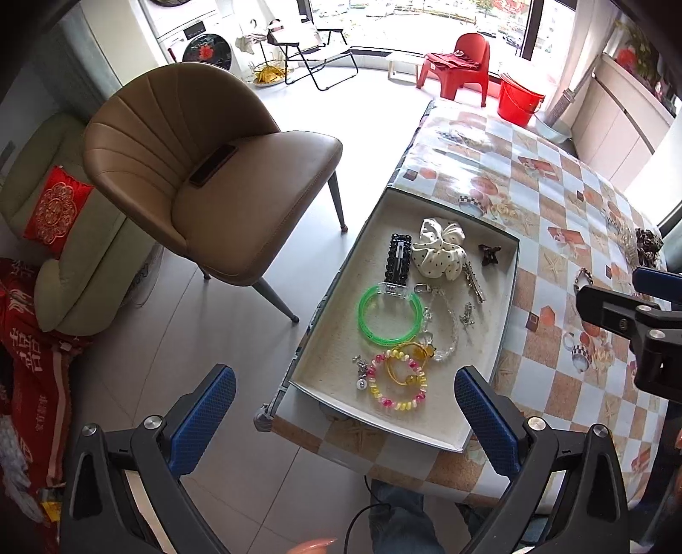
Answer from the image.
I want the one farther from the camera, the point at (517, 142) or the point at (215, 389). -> Probably the point at (517, 142).
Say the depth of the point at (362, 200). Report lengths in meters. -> It's about 1.095 meters away.
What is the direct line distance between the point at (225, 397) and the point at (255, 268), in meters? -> Straight line: 0.460 meters.
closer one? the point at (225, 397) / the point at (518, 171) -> It's the point at (225, 397).
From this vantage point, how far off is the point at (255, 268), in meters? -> Somewhere near 0.528 meters.
